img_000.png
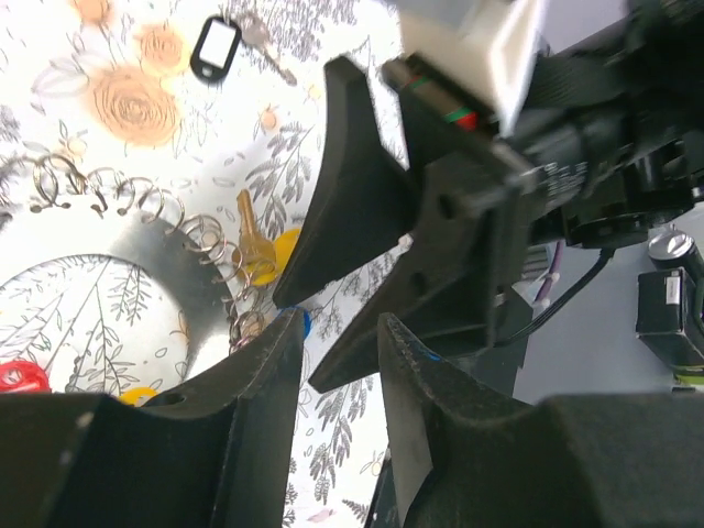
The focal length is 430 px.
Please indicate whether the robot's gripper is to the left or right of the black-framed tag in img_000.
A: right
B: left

A

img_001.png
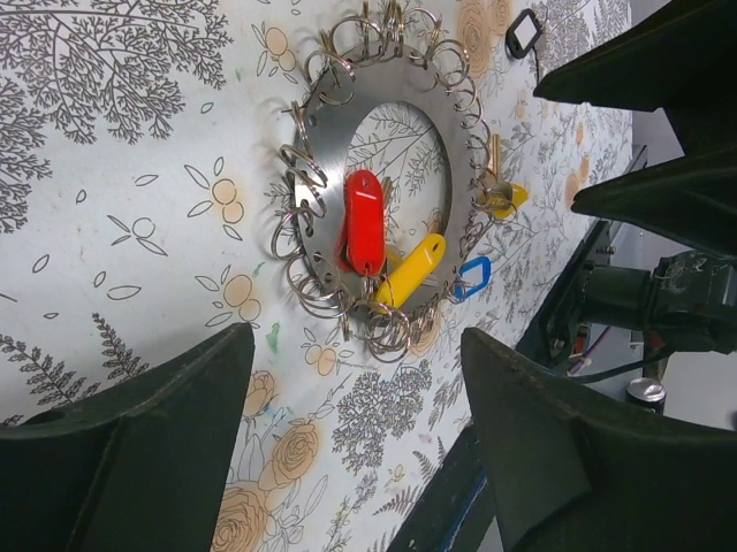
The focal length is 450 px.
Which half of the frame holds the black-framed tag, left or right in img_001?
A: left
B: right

B

